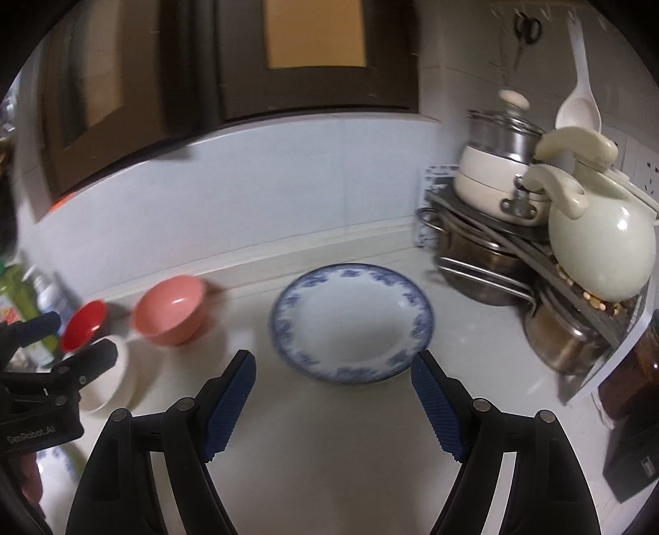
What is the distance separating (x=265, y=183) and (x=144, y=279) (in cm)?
25.4

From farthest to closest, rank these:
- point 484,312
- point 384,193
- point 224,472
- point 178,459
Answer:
1. point 384,193
2. point 484,312
3. point 224,472
4. point 178,459

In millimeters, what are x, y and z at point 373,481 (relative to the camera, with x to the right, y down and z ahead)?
(35, 173, 169)

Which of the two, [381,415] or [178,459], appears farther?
[381,415]

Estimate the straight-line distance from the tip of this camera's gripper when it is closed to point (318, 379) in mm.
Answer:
148

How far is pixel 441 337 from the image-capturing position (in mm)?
291

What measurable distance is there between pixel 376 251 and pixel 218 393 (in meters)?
0.384

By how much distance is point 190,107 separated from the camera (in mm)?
242

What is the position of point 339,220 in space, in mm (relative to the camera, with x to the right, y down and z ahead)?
(10, -99, 392)

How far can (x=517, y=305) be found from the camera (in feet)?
1.043

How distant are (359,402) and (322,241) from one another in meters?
0.250

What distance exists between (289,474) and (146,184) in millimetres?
385

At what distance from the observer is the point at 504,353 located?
0.847ft

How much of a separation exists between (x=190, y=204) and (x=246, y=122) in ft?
0.473

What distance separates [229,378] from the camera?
8.5 cm

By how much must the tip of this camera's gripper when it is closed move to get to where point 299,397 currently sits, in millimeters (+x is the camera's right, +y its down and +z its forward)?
(-36, 82, 114)

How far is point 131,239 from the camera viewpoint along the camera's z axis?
293 millimetres

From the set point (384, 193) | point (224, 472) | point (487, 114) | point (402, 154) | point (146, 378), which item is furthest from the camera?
point (384, 193)

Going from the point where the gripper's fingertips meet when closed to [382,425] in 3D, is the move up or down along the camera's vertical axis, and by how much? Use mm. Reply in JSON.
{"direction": "down", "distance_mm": 100}

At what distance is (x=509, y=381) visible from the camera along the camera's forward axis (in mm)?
227

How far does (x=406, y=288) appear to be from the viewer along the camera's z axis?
350 millimetres

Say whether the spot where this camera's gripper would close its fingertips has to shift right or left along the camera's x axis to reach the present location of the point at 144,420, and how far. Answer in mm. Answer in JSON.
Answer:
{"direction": "left", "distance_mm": 66}

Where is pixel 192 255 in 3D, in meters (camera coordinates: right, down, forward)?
(-0.216, -0.043, 0.347)

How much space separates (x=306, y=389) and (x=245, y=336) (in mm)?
113

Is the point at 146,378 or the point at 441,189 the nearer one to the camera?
the point at 146,378

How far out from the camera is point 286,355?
0.271 metres

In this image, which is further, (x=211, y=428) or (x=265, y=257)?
(x=265, y=257)
